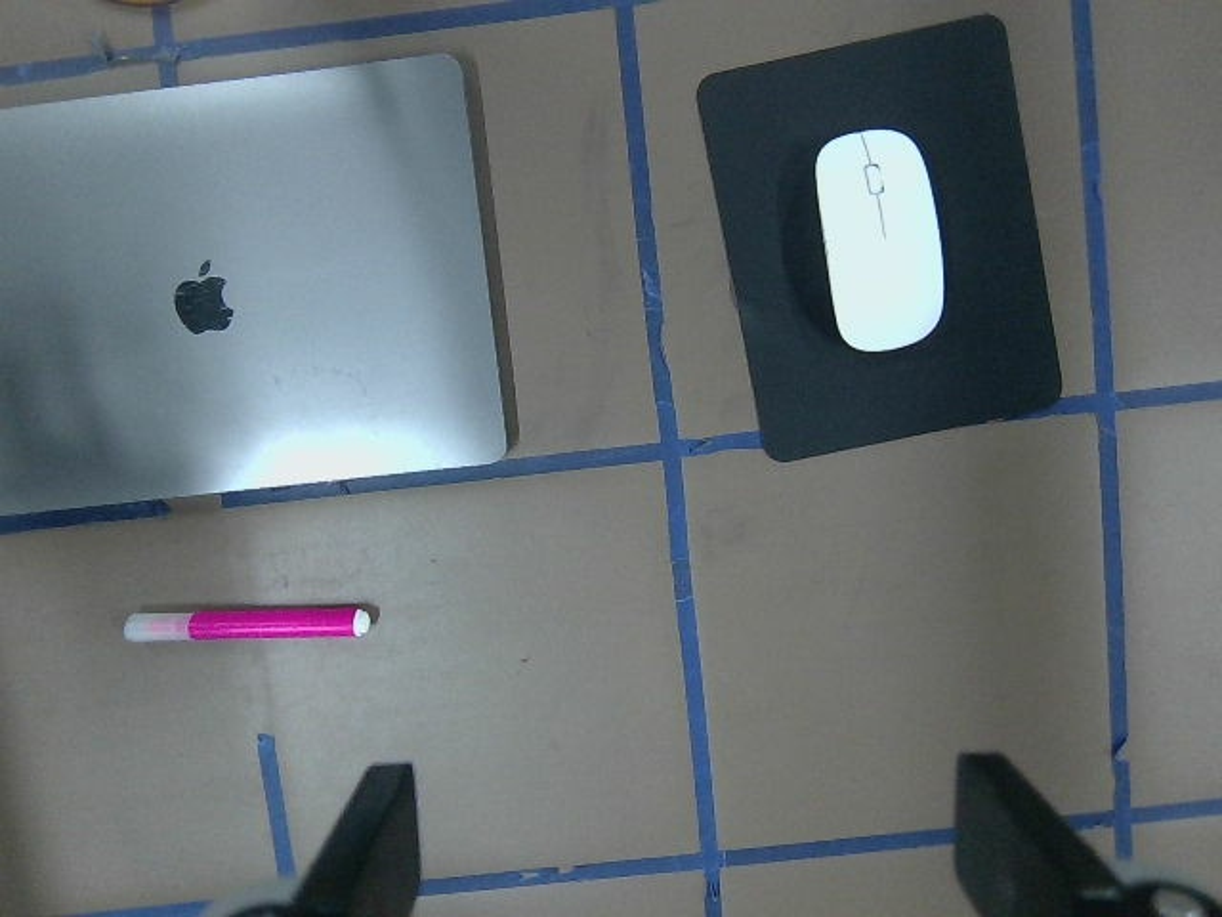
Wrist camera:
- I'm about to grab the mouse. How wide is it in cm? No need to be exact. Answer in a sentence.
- The width of the mouse is 6 centimetres.
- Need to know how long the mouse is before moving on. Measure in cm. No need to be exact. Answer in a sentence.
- The longest measurement of the mouse is around 11 centimetres.
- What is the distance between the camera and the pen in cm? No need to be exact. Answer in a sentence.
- Judging by eye, the pen is 49 centimetres from the camera.
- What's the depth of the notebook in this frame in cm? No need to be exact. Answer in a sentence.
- The z-distance from the camera to the notebook is 48 centimetres.
